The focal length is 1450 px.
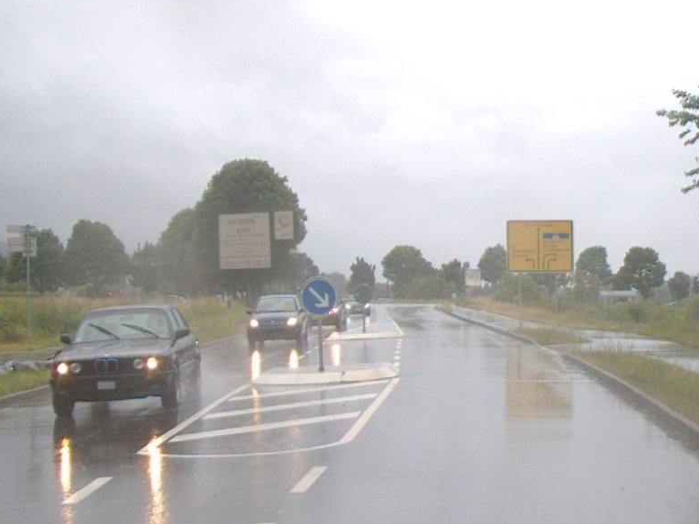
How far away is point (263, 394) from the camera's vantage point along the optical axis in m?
21.8

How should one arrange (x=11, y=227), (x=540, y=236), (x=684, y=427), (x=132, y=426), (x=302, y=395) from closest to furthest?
(x=684, y=427) < (x=132, y=426) < (x=302, y=395) < (x=11, y=227) < (x=540, y=236)

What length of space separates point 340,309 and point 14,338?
75.8 ft

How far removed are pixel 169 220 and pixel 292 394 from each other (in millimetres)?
3438

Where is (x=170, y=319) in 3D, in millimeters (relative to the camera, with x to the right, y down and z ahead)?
(-2677, 825, 22682)

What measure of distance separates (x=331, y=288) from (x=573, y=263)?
5441cm

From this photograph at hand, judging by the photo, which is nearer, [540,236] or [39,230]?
[39,230]

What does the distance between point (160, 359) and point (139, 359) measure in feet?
1.22

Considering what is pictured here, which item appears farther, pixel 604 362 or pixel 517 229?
pixel 517 229

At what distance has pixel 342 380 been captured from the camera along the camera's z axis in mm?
24647

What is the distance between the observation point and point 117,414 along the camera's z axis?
20394mm

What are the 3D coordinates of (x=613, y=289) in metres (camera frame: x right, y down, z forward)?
(14.20, 1.41, 77.63)

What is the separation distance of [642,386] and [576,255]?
58050 mm

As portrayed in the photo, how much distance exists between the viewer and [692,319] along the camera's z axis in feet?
143

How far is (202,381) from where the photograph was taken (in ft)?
73.1

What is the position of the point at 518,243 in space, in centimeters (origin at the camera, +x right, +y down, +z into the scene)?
(909, -94, 7830)

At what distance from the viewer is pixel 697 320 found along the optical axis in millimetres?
43576

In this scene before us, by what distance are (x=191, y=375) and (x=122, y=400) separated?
54.3 inches

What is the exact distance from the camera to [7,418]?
23.8 meters

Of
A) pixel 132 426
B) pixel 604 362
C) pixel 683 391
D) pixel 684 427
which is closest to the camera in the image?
pixel 684 427

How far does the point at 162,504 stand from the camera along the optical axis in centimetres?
2042

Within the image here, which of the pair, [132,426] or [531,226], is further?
[531,226]

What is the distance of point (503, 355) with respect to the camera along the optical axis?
78521 mm
